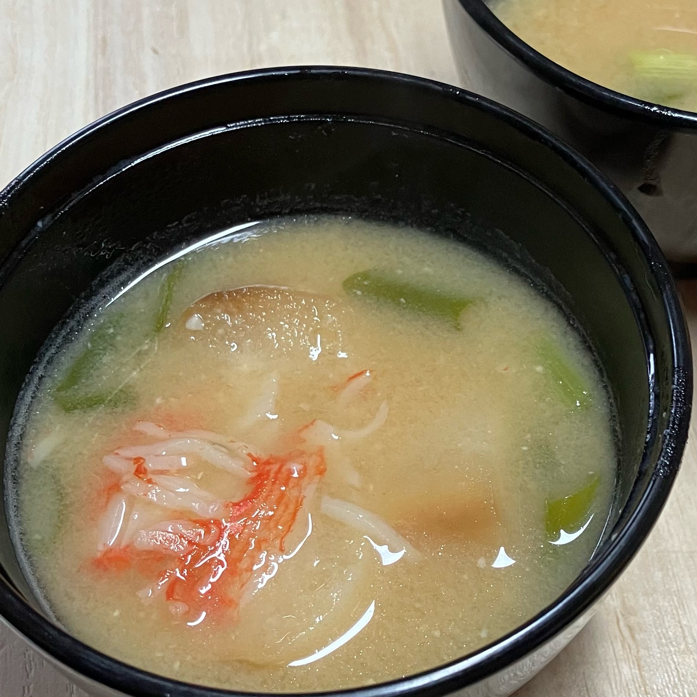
the miso soup at (311,461) grip opening (cm):
9.6
object length the shredded crab meat at (212,531) (cm):
3.8
the shredded crab meat at (212,531) width, estimated (cm):
2.6
the miso soup at (311,461) depth estimate (cm):
20.9
distance camera to the shredded crab meat at (212,531) (cm):
20.1
